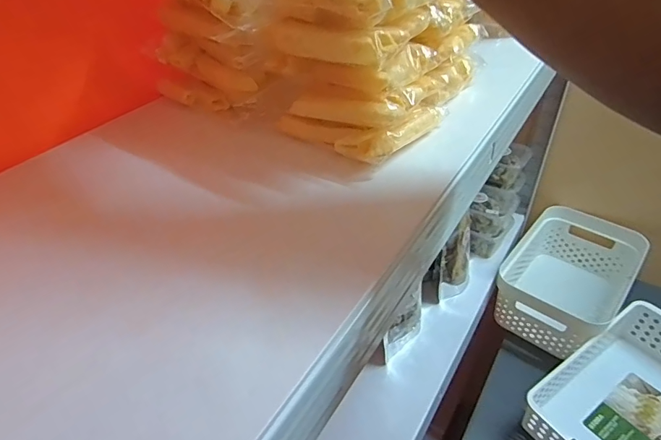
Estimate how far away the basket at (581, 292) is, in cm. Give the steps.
Edges: (604, 219), (534, 345)
True size ~ 26.2 cm
Size in the image = sqrt((604 - 534)**2 + (345 - 219)**2) = 144 px
Focal length ~ 410 px
Depth = focal length * true size / size in the image = 410 * 26.2 / 144 = 74.6 cm
